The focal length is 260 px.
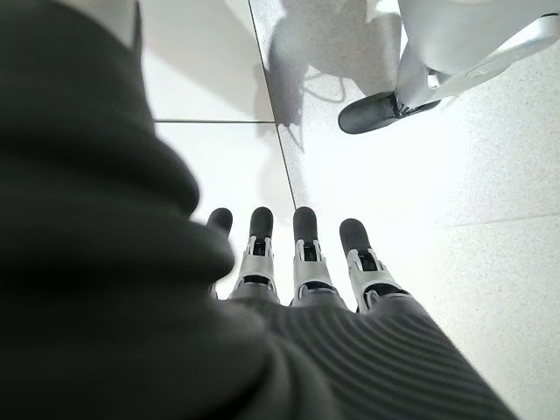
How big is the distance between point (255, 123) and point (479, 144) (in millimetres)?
436

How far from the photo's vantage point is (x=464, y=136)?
0.50m

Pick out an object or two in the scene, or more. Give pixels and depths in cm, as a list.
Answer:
- pale floor (490, 192): 50.8 cm

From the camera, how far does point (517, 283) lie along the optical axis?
52.3 cm

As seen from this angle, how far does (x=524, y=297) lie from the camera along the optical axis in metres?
0.52

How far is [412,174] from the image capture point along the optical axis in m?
0.55

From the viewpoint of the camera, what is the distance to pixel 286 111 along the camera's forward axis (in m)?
0.58

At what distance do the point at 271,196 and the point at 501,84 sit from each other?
0.47 meters

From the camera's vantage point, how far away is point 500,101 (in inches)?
18.42

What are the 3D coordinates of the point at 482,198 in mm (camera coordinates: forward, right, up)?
(515, 449, 27)

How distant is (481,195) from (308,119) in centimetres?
38.2

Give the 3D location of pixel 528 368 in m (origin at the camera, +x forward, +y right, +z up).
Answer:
(0.549, 0.602, -0.350)

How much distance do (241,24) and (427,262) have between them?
612 millimetres

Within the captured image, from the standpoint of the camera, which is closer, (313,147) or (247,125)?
(247,125)

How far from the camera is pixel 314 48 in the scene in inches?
21.03

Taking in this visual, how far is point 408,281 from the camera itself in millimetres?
608
